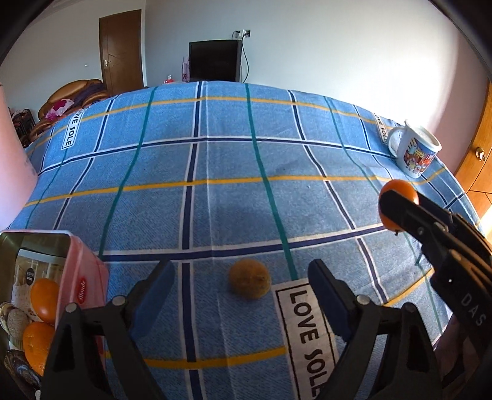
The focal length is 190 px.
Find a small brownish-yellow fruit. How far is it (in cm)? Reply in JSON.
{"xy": [250, 279], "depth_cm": 10.7}
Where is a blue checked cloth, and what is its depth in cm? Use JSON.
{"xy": [204, 175], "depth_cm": 19.1}
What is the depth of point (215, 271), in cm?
12.7
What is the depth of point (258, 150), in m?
0.229
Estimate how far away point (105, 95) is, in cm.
194.9
